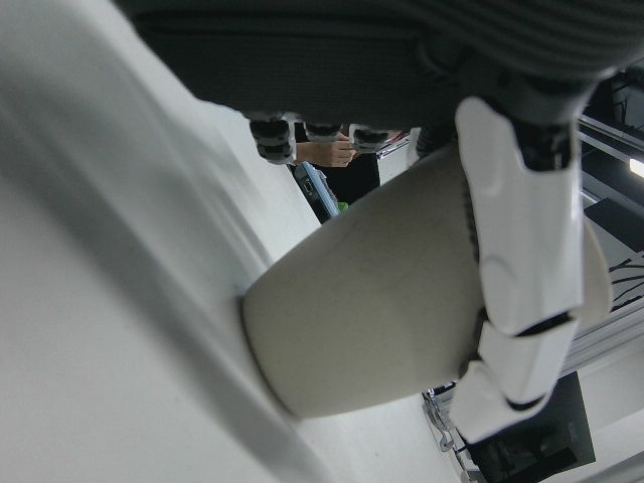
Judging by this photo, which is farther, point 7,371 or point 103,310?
point 103,310

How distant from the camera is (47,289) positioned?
0.080 metres

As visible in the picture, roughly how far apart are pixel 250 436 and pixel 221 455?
18 mm

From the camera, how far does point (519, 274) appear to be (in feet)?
0.269

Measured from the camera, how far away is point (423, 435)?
535mm

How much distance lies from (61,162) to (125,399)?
5.4 centimetres

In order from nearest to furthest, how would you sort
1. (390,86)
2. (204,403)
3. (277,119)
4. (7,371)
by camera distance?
(7,371) < (390,86) < (204,403) < (277,119)

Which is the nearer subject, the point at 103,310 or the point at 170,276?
the point at 103,310

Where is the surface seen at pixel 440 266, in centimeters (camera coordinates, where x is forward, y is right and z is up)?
(11.4, 2.9, -0.7)

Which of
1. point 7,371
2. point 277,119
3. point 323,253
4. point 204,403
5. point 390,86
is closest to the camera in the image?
point 7,371

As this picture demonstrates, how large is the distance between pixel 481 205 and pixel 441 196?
0.107 feet

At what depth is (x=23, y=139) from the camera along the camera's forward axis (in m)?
0.094

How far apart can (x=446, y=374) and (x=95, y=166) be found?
4.17 inches

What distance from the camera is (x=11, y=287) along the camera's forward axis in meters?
0.073

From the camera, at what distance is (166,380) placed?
10.0cm

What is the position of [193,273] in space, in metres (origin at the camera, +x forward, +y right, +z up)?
(0.142, -0.039, -0.010)

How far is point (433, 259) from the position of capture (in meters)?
0.114

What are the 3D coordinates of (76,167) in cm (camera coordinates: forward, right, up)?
(10.8, -5.7, 1.7)

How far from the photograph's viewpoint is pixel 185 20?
0.251 feet

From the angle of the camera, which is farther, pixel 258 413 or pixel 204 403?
pixel 258 413

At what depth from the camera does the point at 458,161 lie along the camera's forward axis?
4.59 inches

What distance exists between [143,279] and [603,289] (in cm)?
10.8
